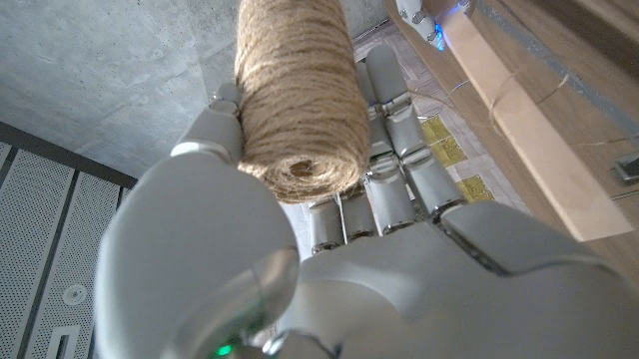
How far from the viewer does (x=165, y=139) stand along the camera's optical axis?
114.1 cm

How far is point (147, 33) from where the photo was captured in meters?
0.769

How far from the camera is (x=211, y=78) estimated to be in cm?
95.2

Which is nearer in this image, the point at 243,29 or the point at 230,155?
the point at 230,155

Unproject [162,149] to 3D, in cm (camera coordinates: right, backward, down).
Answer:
(-81.7, -119.0, -17.9)

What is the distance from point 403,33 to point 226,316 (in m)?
0.976

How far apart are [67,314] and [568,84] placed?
155.1 cm

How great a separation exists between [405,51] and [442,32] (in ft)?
1.877

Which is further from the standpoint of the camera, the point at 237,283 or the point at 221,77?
the point at 221,77

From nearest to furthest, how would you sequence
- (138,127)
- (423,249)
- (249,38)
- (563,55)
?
(423,249) → (249,38) → (563,55) → (138,127)

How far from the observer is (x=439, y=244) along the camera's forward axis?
67mm

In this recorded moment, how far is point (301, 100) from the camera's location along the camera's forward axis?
85 millimetres

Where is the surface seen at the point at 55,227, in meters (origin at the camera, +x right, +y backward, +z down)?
(-1.078, -0.924, 0.163)

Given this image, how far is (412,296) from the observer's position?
0.188ft

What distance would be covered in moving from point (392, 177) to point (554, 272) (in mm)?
64

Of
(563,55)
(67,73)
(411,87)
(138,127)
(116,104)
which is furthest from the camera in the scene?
(138,127)

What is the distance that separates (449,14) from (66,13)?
105.1 cm

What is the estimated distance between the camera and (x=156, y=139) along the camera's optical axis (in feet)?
3.702

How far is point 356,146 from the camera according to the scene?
0.294 ft

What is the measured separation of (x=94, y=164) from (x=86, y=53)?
0.593m

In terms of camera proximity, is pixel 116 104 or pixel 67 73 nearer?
pixel 67 73

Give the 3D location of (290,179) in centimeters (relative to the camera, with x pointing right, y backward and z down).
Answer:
(-1.1, -9.7, -0.3)

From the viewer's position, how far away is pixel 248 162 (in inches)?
3.53
